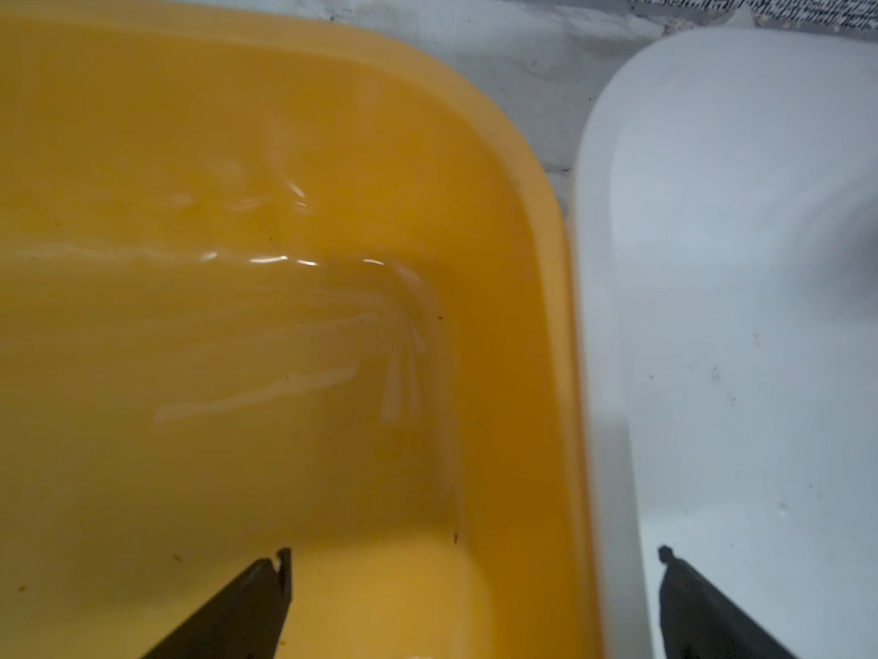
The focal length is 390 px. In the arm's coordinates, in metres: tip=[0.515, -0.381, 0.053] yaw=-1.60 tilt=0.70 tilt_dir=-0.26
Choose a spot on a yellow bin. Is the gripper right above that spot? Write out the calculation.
Yellow bin: pixel (234, 336)
Spot straight below the gripper: (441, 540)
Gap right in the image ≈ -0.071 m
Gap up in the image ≈ 0.063 m
Image right, in the arm's axes = (cos(yaw), sin(yaw)) = (cos(-1.60), sin(-1.60)) = (-0.029, -1.000)
Image up, in the arm's axes = (-sin(yaw), cos(yaw)) = (1.000, -0.029)
Move = gap right × image right + gap up × image up = -0.071 × (-0.029, -1.000) + 0.063 × (1.000, -0.029) = (0.065, 0.069) m
Target = tip + move = (0.515, -0.381) + (0.065, 0.069) = (0.580, -0.312) m
Length of the move = √(0.065² + 0.069²) = 0.095 m
Lined up (within 0.02 m)? 0.095 ≥ 0.02, so no
